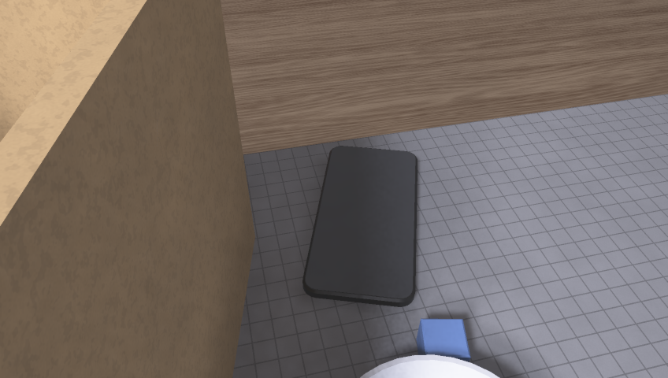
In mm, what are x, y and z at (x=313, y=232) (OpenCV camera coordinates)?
(-15, 32, 377)

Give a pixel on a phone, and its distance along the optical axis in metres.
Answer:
[365,228], 0.378 metres

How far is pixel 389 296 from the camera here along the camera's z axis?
33.5 centimetres

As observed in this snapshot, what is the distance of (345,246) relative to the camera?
366 millimetres

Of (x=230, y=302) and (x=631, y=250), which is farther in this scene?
(x=631, y=250)

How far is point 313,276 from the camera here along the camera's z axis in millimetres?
346

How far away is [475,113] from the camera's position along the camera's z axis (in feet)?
5.385

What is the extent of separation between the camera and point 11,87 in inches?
11.18

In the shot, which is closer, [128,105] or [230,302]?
[128,105]

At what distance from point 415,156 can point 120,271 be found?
325mm

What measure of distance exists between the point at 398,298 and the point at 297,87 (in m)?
1.475

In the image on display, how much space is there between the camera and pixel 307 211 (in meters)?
0.402

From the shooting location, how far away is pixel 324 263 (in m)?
0.355

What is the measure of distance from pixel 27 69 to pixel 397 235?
0.249 meters

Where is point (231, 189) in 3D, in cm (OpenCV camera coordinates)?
(-5.8, 0.0, 29.3)

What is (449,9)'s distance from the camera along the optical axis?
2.187 metres

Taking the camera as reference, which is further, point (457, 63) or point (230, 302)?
point (457, 63)

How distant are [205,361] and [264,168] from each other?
0.220 metres
